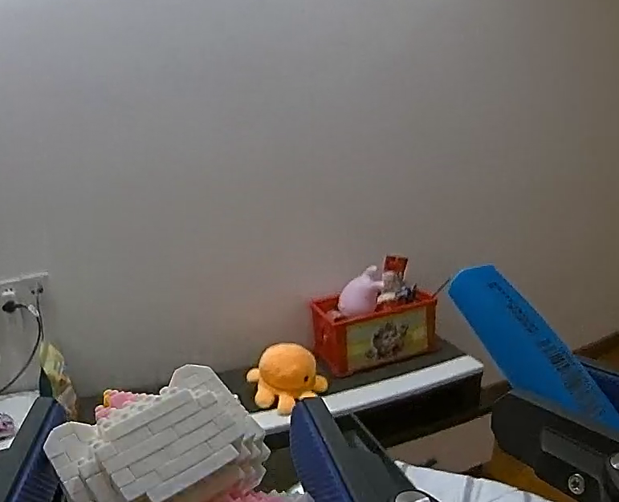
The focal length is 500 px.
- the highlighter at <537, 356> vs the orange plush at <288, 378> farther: orange plush
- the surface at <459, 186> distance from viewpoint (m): 1.59
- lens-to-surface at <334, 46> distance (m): 1.39
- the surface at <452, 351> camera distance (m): 1.36
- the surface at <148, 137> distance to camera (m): 1.25
